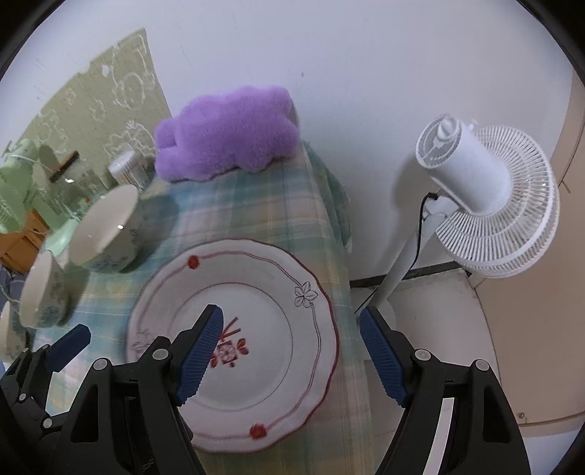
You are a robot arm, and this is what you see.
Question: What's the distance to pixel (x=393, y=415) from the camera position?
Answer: around 25.4 in

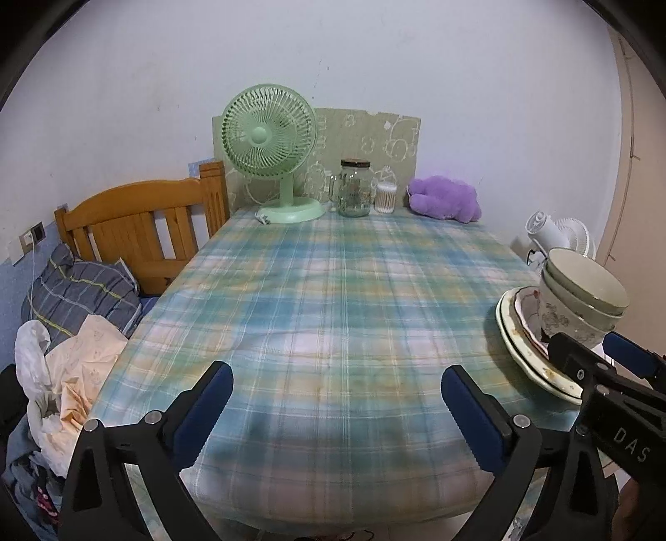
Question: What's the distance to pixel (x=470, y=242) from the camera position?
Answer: around 21.1 in

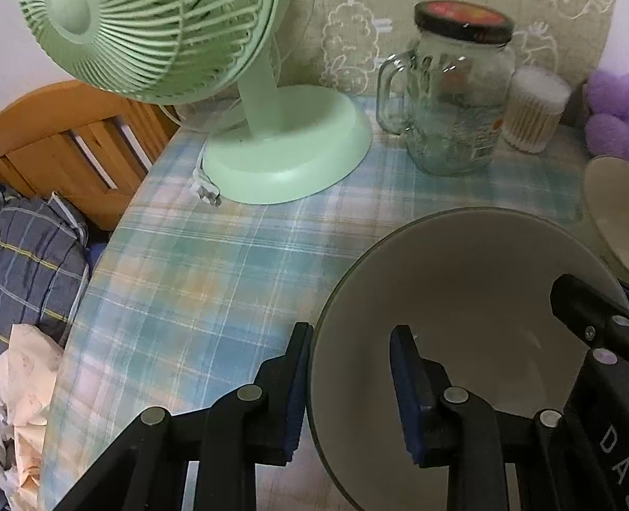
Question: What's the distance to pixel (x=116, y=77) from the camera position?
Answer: around 5.7 in

